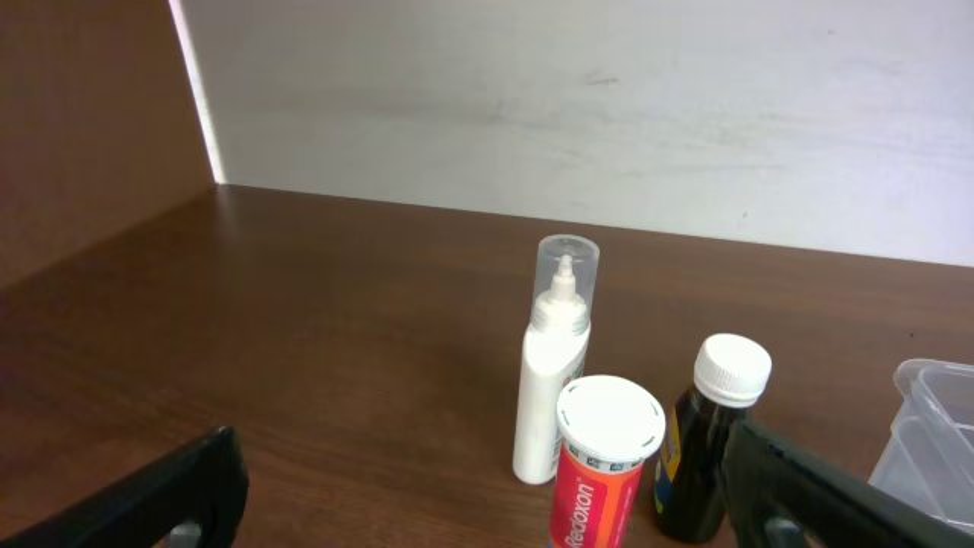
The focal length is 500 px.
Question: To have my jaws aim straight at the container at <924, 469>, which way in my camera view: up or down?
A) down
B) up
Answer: A

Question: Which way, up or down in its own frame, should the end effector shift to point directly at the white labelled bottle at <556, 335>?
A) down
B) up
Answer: A

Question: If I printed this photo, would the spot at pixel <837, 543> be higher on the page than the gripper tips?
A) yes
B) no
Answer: B

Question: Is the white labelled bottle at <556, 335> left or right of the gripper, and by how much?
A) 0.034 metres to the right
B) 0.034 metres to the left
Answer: A

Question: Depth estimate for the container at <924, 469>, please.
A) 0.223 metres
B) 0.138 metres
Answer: A

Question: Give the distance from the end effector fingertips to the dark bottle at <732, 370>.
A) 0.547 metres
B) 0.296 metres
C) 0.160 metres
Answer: C

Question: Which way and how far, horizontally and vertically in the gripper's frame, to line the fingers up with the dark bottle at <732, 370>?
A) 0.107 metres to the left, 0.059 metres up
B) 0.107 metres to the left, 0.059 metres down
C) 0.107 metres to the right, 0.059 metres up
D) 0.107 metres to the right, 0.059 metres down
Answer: D

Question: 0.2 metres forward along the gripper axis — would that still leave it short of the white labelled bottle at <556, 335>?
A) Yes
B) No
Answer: B

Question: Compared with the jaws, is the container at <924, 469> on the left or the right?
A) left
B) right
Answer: B

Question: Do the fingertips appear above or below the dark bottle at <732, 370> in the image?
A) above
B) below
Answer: B

